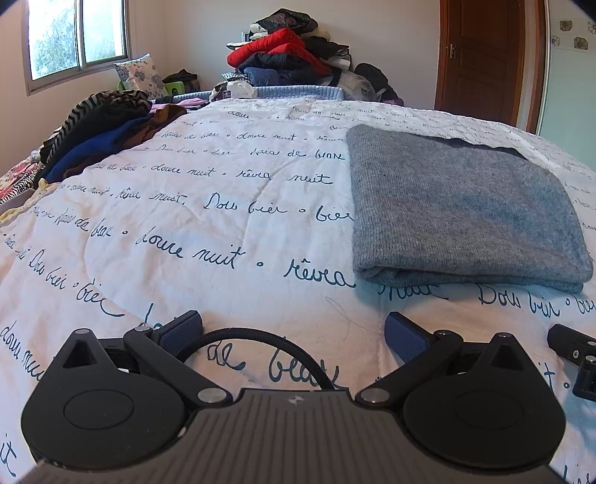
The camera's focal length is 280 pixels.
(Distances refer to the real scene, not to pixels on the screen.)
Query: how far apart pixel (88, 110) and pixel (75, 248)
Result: That's roughly 16 inches.
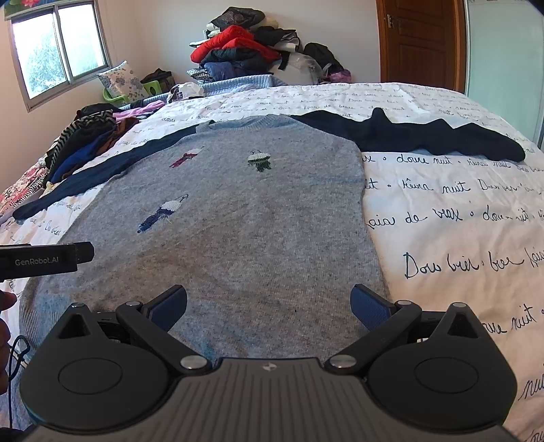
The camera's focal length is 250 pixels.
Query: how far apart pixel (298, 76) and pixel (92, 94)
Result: That's roughly 77 inches.
